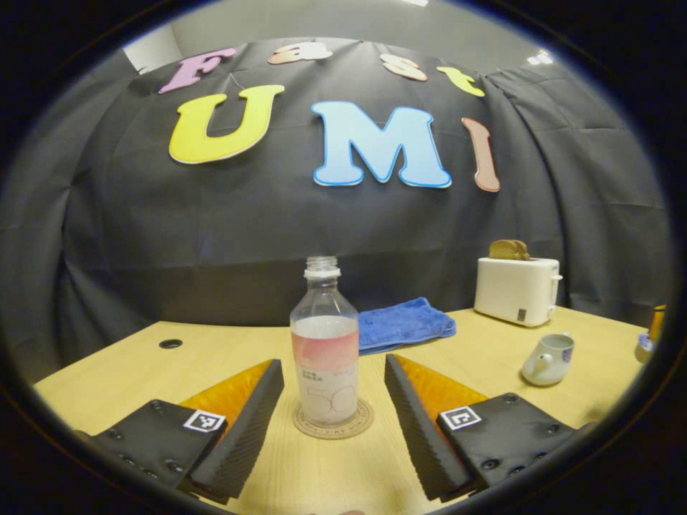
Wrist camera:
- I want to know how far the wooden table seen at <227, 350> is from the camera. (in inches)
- 16 in
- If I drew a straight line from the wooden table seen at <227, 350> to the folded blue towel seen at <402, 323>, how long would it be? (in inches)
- 15 in
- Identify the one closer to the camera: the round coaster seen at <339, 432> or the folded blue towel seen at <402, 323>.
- the round coaster
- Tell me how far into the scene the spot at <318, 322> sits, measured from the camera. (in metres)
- 0.18 m
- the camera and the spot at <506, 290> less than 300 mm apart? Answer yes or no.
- no
